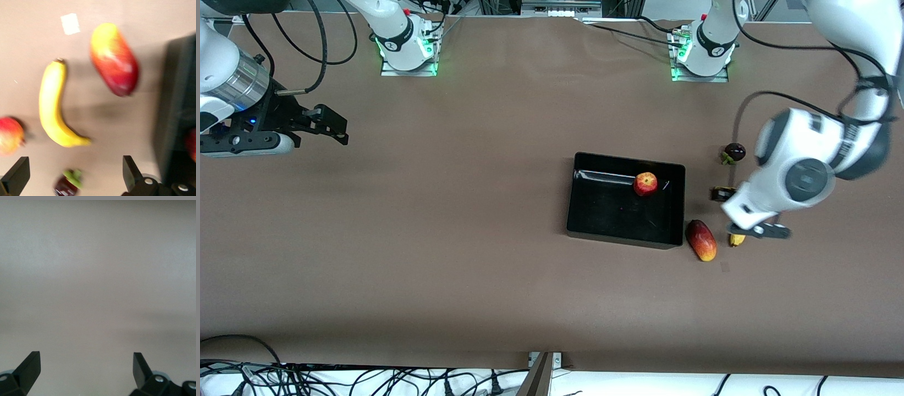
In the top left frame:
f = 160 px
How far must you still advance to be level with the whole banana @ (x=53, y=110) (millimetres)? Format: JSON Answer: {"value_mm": 145}
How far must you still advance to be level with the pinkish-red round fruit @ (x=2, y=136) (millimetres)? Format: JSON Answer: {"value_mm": 144}
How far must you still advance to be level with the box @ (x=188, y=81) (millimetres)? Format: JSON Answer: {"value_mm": 125}
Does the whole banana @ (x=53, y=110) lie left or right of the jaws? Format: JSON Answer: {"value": "left"}
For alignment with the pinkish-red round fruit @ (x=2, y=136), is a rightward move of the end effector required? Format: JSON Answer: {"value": false}
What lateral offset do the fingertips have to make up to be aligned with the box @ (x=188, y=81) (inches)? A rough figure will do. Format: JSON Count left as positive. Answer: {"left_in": -8}
